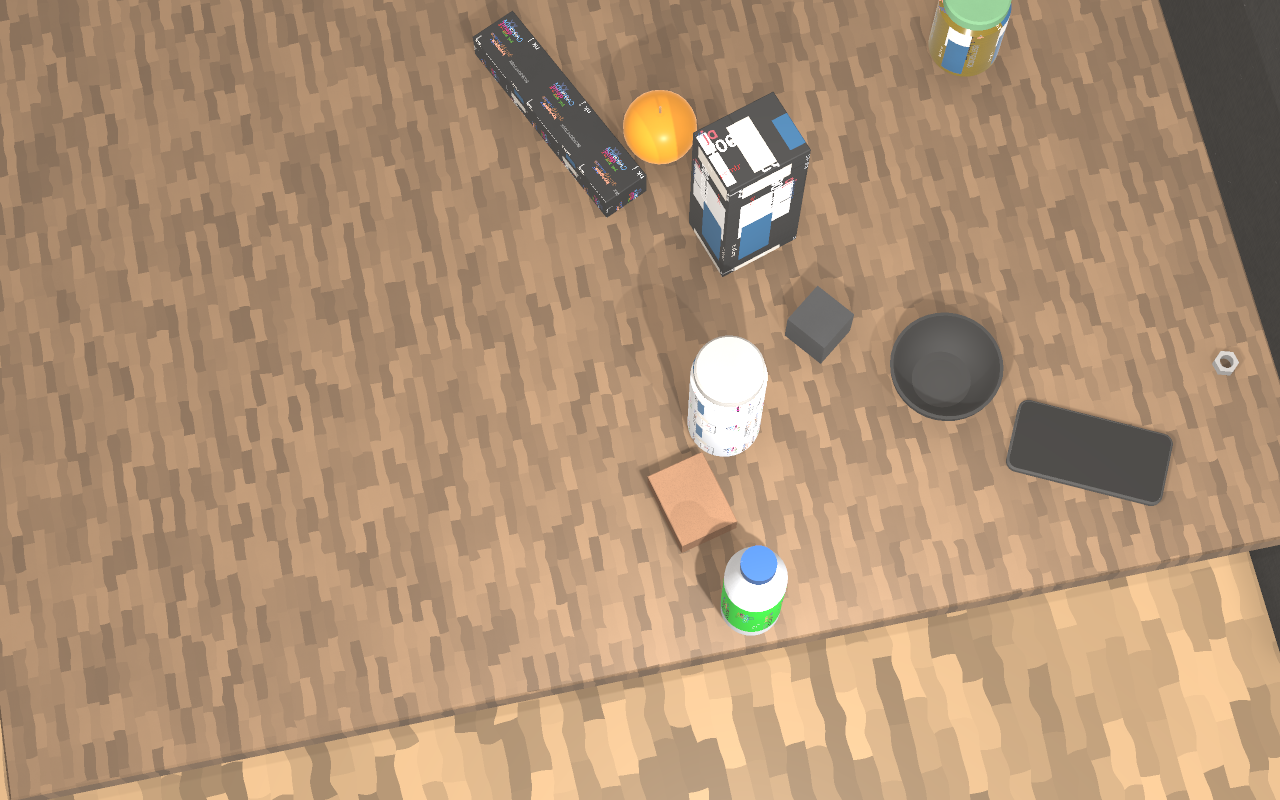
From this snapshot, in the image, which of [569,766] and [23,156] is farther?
[569,766]

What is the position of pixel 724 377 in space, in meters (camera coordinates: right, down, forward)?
(0.071, -0.019, 1.856)

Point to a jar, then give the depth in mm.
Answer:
[726,395], 1851 mm

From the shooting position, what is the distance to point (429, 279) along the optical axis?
2.047 metres

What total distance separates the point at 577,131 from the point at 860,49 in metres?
0.290

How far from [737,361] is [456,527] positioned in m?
0.306

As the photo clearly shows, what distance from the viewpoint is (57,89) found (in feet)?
6.920

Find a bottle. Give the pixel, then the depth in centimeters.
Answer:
(753,590), 182.3 centimeters

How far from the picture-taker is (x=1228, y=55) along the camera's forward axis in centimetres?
233.9

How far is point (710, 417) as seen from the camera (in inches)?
74.45

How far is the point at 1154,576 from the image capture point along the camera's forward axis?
258.3 centimetres

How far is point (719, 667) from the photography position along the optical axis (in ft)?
8.365

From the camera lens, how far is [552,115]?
2059 mm

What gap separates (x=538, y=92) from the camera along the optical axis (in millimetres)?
2066

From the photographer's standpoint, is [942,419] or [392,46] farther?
[392,46]

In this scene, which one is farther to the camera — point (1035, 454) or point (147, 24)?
point (147, 24)

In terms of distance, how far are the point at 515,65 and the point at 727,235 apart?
0.284m

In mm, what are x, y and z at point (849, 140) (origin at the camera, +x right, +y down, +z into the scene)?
(198, -245, 2091)

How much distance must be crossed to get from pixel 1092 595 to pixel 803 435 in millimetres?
717
